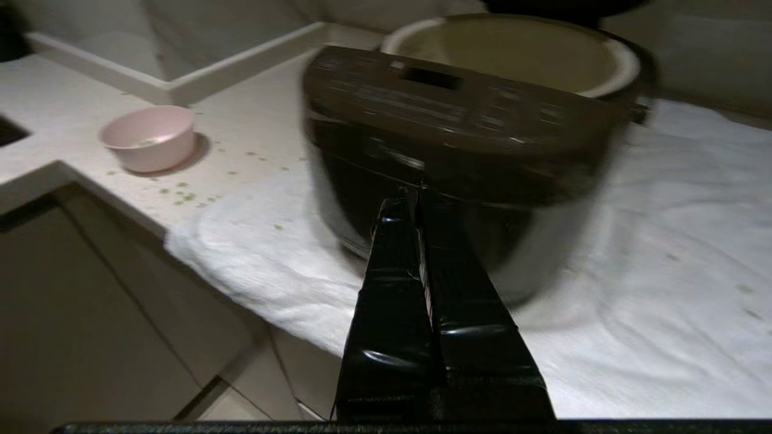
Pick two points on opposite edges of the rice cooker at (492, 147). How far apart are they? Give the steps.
True size ≈ 22.0 cm
Edges: (302, 85), (601, 183)
Apparent size = √((601 - 302)² + (183 - 85)²) = 315 px
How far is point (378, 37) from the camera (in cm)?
83.4
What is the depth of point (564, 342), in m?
0.320
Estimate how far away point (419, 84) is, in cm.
26.4
